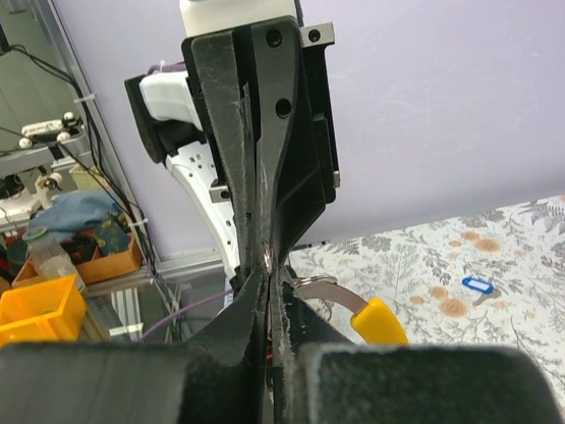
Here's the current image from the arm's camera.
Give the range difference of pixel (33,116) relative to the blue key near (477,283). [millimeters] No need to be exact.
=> About 1483 mm.
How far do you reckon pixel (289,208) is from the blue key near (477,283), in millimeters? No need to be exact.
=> About 554 mm.
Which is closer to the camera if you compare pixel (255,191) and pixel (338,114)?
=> Pixel (255,191).
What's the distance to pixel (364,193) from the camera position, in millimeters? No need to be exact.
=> About 861 mm.
